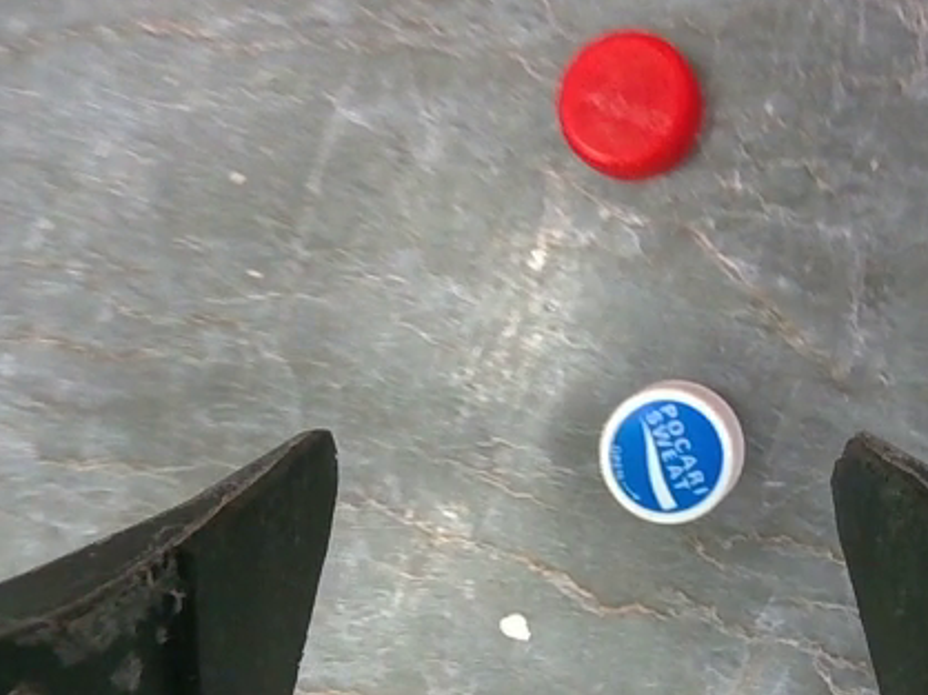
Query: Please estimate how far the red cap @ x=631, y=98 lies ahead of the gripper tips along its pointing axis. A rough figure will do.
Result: 8 cm
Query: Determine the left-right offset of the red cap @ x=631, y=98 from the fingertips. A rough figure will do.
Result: 1 cm right
